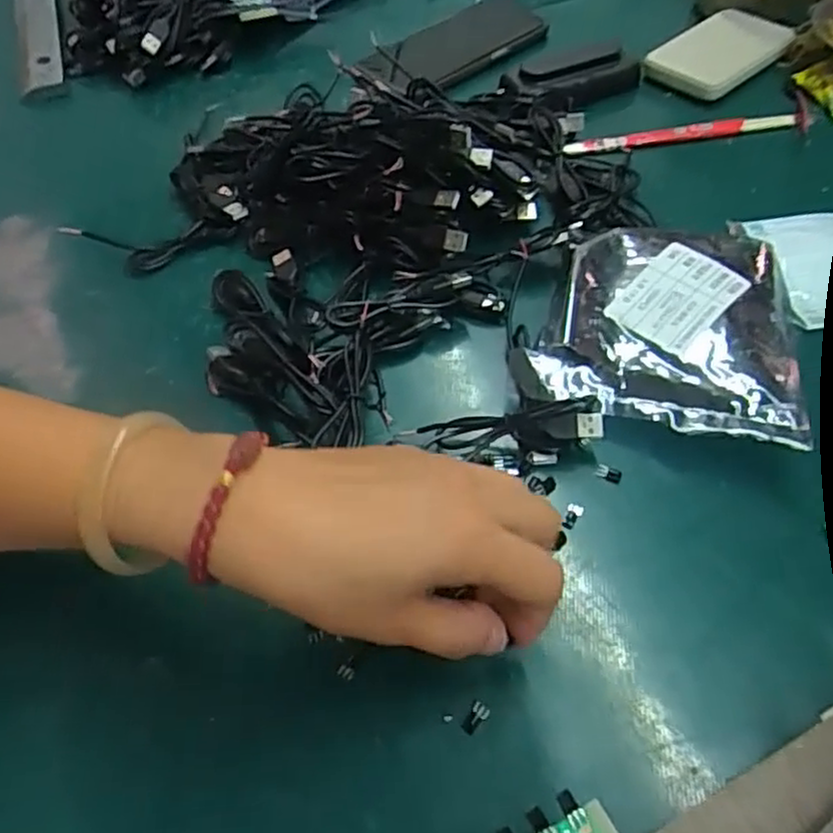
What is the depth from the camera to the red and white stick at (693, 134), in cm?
53.2
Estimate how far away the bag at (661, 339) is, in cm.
39.4
